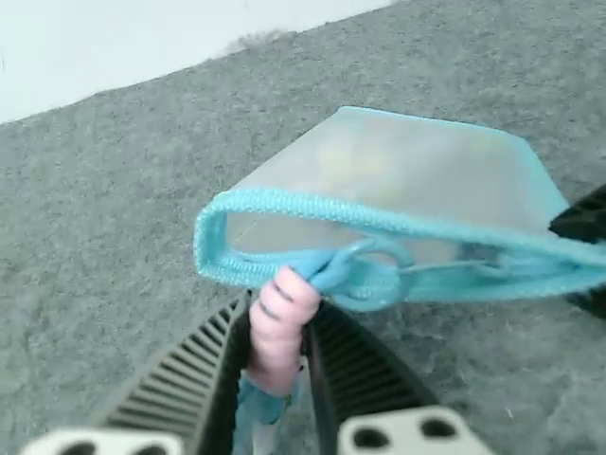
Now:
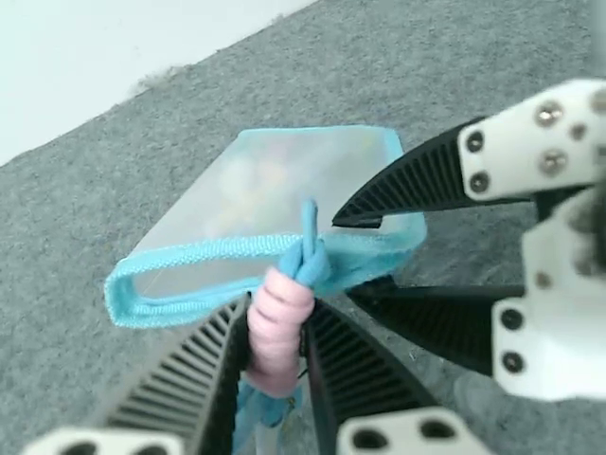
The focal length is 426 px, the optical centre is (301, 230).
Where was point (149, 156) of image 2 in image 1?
[233, 118]
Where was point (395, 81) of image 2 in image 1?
[526, 88]
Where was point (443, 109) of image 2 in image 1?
[582, 129]
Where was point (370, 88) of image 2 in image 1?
[495, 91]
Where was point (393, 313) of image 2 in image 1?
moved
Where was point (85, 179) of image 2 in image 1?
[163, 128]
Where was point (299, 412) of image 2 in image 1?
hidden
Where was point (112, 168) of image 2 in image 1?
[192, 122]
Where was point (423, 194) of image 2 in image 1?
moved
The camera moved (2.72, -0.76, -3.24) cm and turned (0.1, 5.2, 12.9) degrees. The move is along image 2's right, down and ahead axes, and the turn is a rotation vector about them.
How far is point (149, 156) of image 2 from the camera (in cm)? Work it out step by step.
In image 1: (233, 118)
Lens distortion: small
With the camera's turn undone = (233, 118) rotated by (-0.1, -5.2, -12.9) degrees = (169, 139)
Shift in x = 169 - 149 = 20 px
Pixels from centre = 169 - 301 = -132 px
Depth = (focal length * move right - pixels from centre * move ahead) / shift = (426 * 2.72 - (-132) * (-3.24)) / 20 = (1158.72 - 427.68) / 20 = 731.04 / 20 = 36.6 cm
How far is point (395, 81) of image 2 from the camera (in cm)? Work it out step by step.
In image 1: (526, 88)
Lens distortion: small
With the camera's turn undone = (526, 88) rotated by (-0.1, -5.2, -12.9) degrees = (444, 54)
Shift in x = 444 - 395 = 49 px
Pixels from centre = 444 - 301 = 143 px
Depth = (focal length * move right - pixels from centre * move ahead) / shift = (426 * 2.72 - 143 * (-3.24)) / 49 = (1158.72 - (-463.32)) / 49 = 1622.04 / 49 = 33.1 cm
